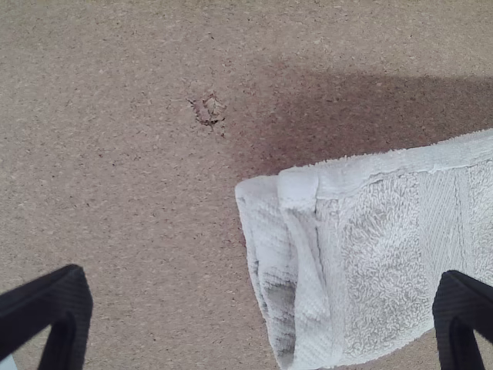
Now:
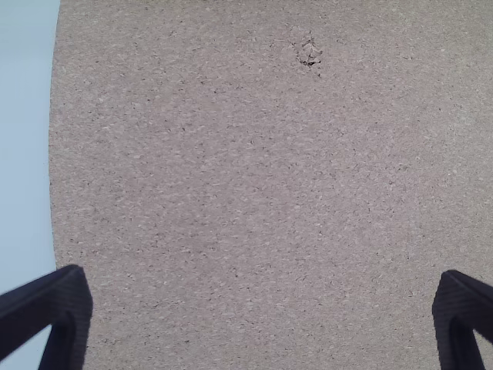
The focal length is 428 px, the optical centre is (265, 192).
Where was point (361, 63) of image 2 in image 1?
[273, 115]
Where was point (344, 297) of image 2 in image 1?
[265, 357]
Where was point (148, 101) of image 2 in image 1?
[53, 177]
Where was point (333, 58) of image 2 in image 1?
[239, 113]
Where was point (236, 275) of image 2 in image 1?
[154, 339]
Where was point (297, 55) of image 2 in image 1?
[197, 115]
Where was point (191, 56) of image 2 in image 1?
[87, 127]
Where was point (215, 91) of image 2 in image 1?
[113, 163]
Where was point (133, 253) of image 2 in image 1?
hidden
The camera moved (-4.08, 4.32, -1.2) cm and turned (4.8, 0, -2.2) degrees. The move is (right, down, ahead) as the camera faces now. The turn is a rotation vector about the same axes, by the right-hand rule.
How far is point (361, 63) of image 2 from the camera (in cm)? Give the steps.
In image 1: (273, 115)
Lens distortion: too large to triangulate
Estimated depth ≈ 18.7 cm
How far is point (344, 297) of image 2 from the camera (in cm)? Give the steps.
In image 1: (265, 357)
Lens distortion: too large to triangulate
Estimated depth ≈ 19.3 cm
